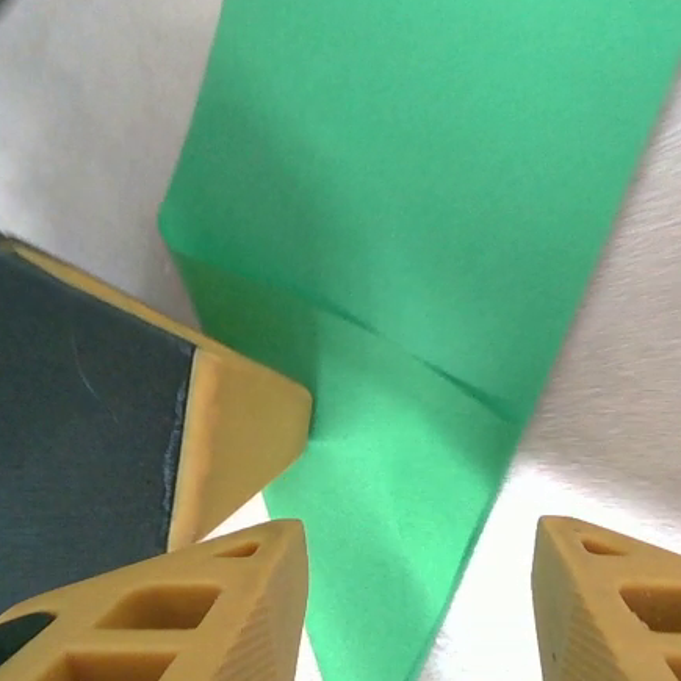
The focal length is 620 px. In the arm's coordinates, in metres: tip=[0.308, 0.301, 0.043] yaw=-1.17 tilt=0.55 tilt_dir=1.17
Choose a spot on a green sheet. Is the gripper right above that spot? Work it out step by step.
Green sheet: pixel (418, 132)
Where the gripper would land: (486, 480)
Gap right in the picture ≈ -0.014 m
Gap up in the picture ≈ 0.069 m
Picture right, in the arm's axes = (cos(yaw), sin(yaw)) = (cos(-1.17), sin(-1.17)) = (0.390, -0.921)
Picture up, in the arm's axes = (-sin(yaw), cos(yaw)) = (0.921, 0.390)
Move = gap right * picture right + gap up * picture up = -0.014 * (0.390, -0.921) + 0.069 * (0.921, 0.390) = (0.058, 0.040) m
New position = tip + move = (0.308, 0.301) + (0.058, 0.040) = (0.366, 0.341) m
Length of the move = sqrt(0.058^2 + 0.040^2) = 0.070 m
Lined up (within 0.02 m)? 0.070 >= 0.02, so no
